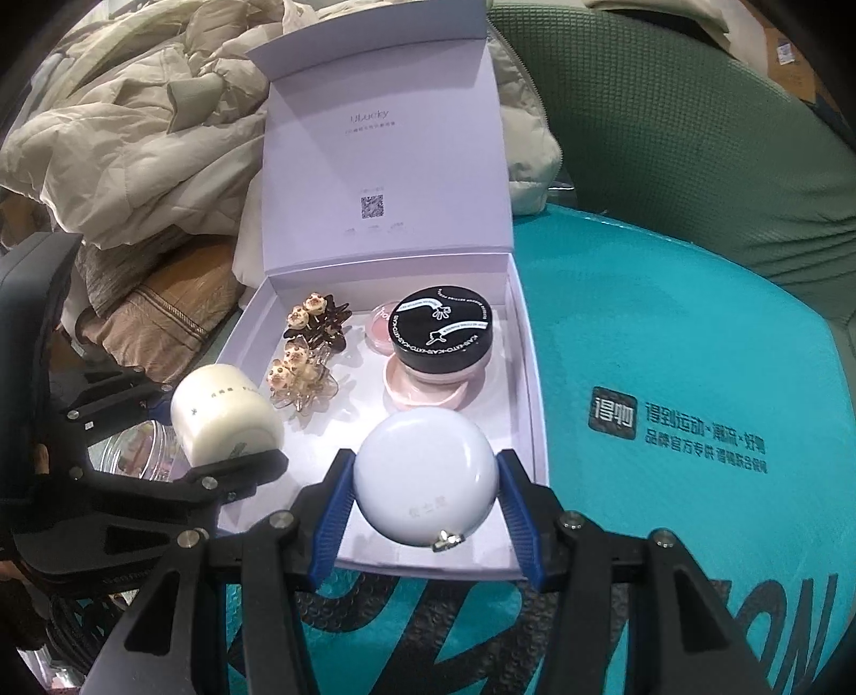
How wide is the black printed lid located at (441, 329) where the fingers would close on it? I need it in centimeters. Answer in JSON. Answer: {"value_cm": 6.5}
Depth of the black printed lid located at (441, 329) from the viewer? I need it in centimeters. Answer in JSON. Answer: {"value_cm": 20.7}
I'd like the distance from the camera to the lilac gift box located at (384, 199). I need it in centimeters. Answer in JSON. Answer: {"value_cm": 24.8}
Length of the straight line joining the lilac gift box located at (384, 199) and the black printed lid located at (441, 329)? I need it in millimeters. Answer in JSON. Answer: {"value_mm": 131}
